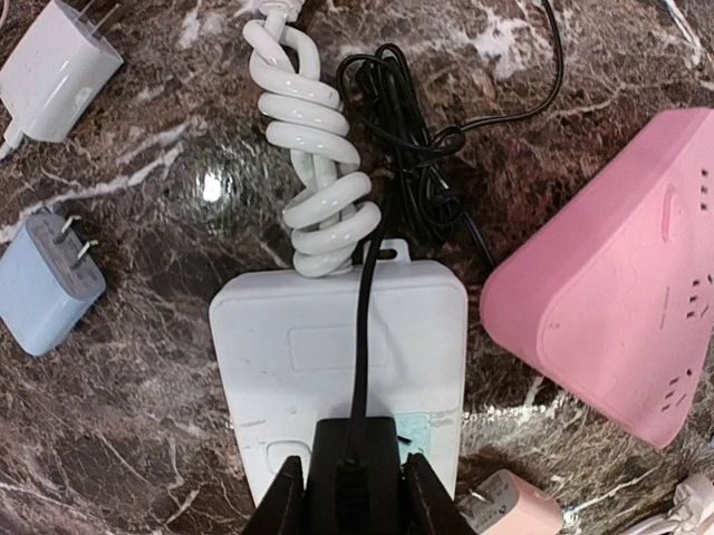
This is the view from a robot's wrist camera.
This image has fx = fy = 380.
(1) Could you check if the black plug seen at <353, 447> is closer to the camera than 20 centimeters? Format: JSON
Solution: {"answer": true}
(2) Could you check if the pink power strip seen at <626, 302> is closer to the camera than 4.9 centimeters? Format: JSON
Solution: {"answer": false}
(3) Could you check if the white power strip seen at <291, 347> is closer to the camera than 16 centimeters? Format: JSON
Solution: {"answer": true}
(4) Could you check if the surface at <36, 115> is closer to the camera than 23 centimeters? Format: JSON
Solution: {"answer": true}
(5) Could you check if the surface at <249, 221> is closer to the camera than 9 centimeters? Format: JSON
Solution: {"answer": false}
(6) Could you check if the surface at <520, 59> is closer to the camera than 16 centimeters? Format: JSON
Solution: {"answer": true}
